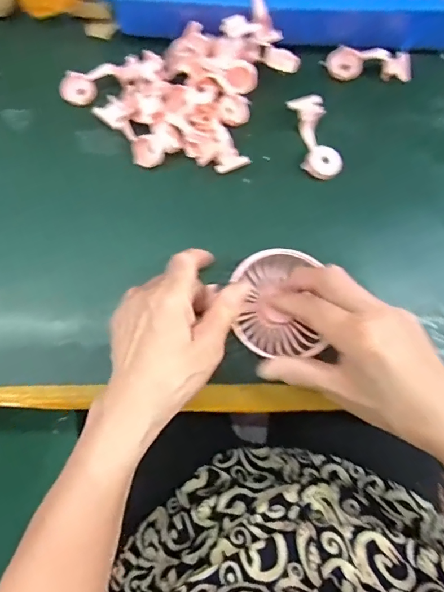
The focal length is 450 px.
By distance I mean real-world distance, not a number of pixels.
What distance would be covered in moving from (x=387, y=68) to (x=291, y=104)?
0.10 m

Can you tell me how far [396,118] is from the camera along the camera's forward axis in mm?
466

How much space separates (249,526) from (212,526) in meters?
0.05

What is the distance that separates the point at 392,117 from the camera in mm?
469

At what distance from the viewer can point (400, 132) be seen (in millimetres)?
471

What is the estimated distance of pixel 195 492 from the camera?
1.534 ft

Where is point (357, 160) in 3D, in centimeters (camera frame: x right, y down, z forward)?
(15.8, -16.2, 53.4)

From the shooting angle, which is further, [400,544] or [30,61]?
[30,61]

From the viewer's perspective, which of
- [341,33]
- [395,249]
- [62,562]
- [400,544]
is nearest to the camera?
[62,562]

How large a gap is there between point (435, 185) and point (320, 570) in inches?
14.08

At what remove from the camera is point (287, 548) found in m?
0.36

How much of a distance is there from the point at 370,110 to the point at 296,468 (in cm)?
37.5

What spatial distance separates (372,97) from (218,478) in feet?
1.40

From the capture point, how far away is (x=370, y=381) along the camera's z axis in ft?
1.05

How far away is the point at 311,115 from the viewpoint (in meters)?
0.41

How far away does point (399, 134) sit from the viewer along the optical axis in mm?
474

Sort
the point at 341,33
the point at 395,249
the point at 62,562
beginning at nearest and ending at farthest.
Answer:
the point at 62,562 → the point at 341,33 → the point at 395,249

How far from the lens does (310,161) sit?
413 mm

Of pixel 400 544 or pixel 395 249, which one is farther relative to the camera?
pixel 395 249

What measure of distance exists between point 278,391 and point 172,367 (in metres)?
0.11

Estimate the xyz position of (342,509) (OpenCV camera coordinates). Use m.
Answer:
(0.099, 0.177, 0.417)

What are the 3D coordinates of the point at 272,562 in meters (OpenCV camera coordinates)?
(0.034, 0.186, 0.350)
